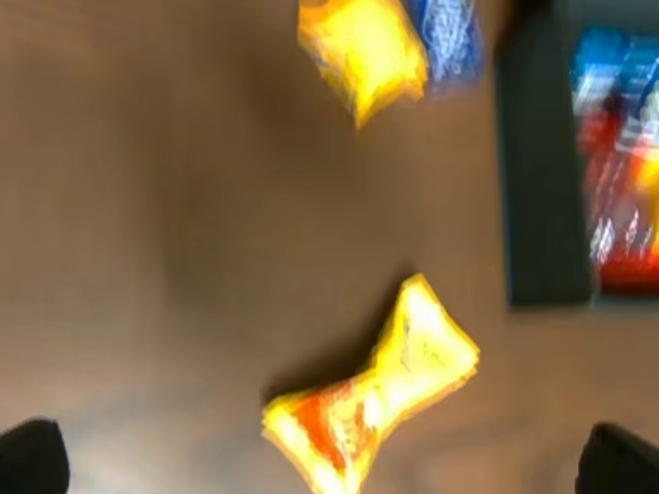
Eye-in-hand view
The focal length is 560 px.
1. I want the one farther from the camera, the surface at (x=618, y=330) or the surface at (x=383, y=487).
surface at (x=618, y=330)
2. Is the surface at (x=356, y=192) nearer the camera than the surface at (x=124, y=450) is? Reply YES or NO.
NO
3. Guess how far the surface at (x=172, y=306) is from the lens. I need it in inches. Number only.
12.3
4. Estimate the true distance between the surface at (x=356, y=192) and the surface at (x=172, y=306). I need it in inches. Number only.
5.1
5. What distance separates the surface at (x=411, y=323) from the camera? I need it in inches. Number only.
12.9
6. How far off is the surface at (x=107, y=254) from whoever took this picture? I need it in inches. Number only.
12.1
